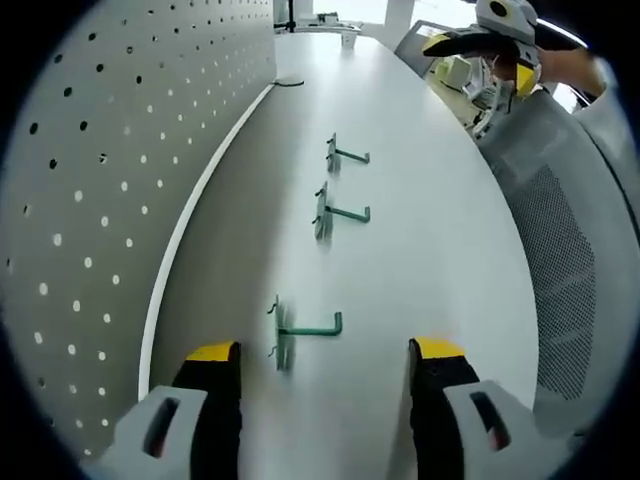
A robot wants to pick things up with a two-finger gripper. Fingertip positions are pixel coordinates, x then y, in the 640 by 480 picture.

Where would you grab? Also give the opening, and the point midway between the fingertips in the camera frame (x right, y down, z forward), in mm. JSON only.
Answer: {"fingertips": [[300, 207], [339, 209]], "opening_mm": 31, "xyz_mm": [-2, -29, 166]}

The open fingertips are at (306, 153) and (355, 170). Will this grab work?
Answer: Yes

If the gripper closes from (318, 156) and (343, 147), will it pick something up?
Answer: Yes

